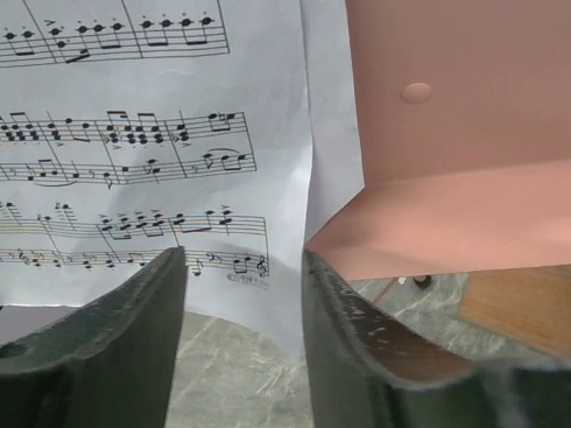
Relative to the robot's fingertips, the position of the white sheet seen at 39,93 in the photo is higher.
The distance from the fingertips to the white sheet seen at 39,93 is 7.1 cm.
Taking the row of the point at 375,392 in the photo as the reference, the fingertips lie above it.
